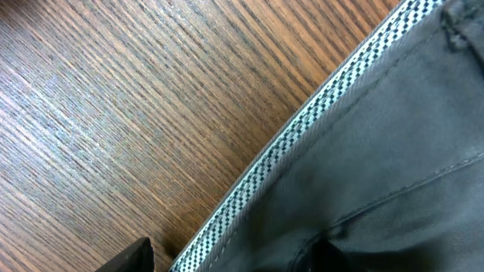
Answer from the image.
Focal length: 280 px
The horizontal and vertical correction to target the grey cloth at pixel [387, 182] is 5.0 cm right and 2.5 cm up.
